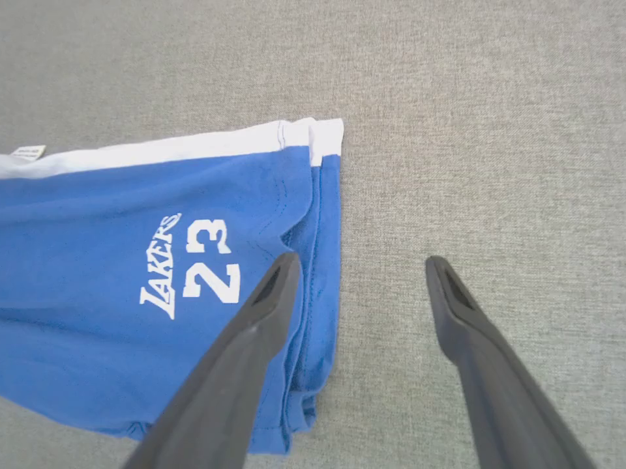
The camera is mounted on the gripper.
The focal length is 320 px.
In three-dimensional space, how far apart are the spot at (204, 175) and the spot at (531, 392)? In centimetres, please. Leave out the unit.

16.3

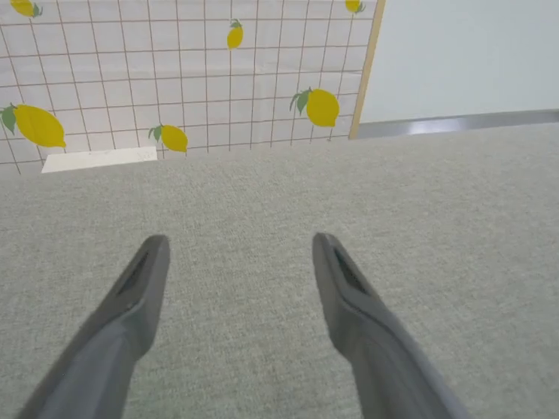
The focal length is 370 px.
In three-dimensional space, how far apart are the spot at (106, 198) and the spot at (20, 383)? In centimetres, please. Leave out the unit.

12.6

